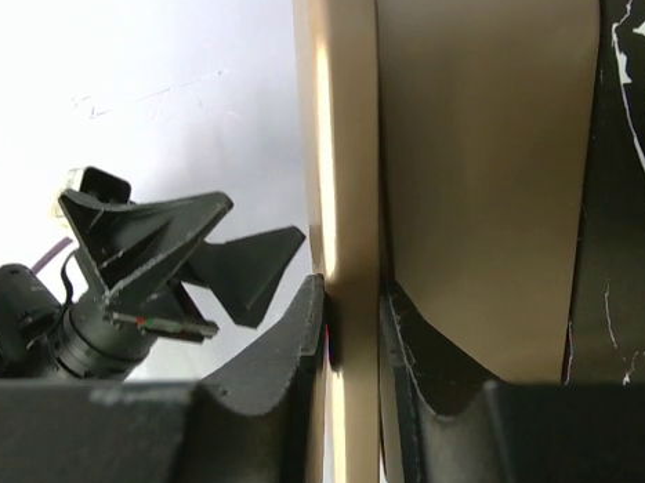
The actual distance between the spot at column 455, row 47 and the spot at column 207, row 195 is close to 0.207m.
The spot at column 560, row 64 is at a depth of 0.122m.
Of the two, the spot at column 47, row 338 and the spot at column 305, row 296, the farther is the spot at column 47, row 338.
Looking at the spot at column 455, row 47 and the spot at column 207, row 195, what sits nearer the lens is the spot at column 455, row 47.
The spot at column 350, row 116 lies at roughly 0.111m from the camera.
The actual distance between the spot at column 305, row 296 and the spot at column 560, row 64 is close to 0.081m.
